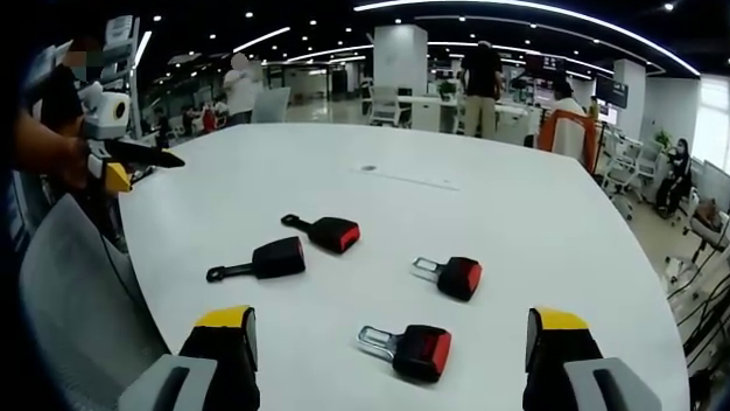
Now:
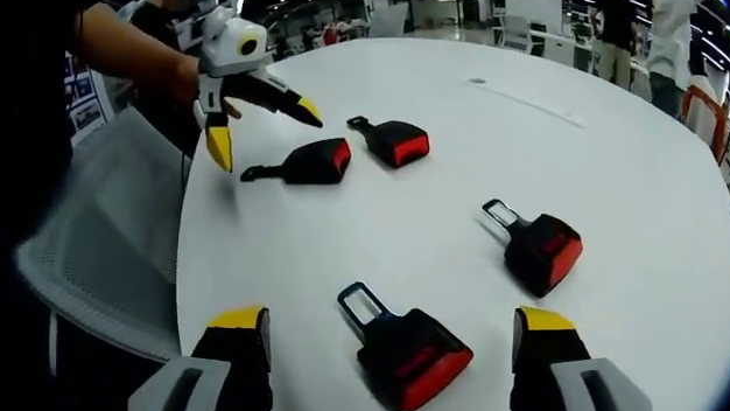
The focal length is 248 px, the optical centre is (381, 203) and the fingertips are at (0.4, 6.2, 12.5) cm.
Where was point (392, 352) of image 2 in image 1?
[408, 353]
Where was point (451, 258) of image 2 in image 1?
[407, 297]
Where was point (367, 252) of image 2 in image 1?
[354, 309]
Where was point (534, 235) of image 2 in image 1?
[452, 270]
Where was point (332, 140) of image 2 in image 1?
[288, 239]
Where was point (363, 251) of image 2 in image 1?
[348, 307]
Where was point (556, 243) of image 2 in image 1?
[465, 269]
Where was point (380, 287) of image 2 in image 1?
[378, 324]
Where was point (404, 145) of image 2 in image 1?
[345, 235]
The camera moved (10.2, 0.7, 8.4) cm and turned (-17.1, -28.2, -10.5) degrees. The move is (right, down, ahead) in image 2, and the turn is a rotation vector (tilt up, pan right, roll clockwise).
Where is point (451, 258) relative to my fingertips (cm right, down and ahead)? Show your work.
In image 1: (407, 297)
Lens distortion: small
With the camera's turn undone = (407, 297) rotated by (17.1, 28.2, 10.5) degrees = (528, 242)
Disparity in x = 528 - 451 = 77 px
Pixels from centre = 528 - 381 = 147 px
Depth = (focal length * move right - pixels from centre * move ahead) / disparity = (248 * 10.2 - 147 * 8.4) / 77 = (2529.6 - 1234.8) / 77 = 1294.8 / 77 = 16.8 cm
Right of the camera ~ 5.0 cm
Down from the camera ~ 3.9 cm
Offset = (right, down, depth) - fingertips = (5.0, 3.9, 16.8) - (0.4, 6.2, 12.5) = (4.6, -2.3, 4.3) cm
Between the fingers? no
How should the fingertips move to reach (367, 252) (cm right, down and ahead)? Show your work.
In image 1: (354, 309)
Lens distortion: small
With the camera's turn undone = (354, 309) rotated by (17.1, 28.2, 10.5) degrees = (466, 237)
Disparity in x = 466 - 367 = 99 px
Pixels from centre = 466 - 381 = 85 px
Depth = (focal length * move right - pixels from centre * move ahead) / disparity = (248 * 10.2 - 85 * 8.4) / 99 = (2529.6 - 714) / 99 = 1815.6 / 99 = 18.3 cm
Right of the camera = (x - centre x) * depth / focal length = (367 - 381) * 18.3 / 248 = -1.0 cm
Down from the camera = (y - centre y) * depth / focal length = (252 - 203) * 18.3 / 248 = 3.6 cm
Offset = (right, down, depth) - fingertips = (-1.0, 3.6, 18.3) - (0.4, 6.2, 12.5) = (-1.4, -2.6, 5.8) cm
Between the fingers? no
